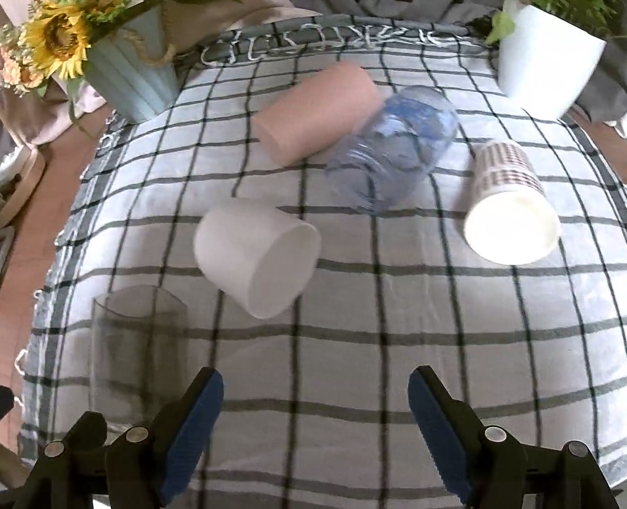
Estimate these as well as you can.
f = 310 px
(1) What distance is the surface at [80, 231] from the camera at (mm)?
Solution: approx. 290 millimetres
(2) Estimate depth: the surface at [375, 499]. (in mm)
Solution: approx. 147 millimetres
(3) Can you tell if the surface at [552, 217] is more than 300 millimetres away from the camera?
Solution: no
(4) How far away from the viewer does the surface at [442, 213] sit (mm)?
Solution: approx. 244 millimetres
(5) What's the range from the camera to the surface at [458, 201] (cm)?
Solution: approx. 24.8 centimetres
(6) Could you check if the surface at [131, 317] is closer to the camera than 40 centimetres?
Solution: yes
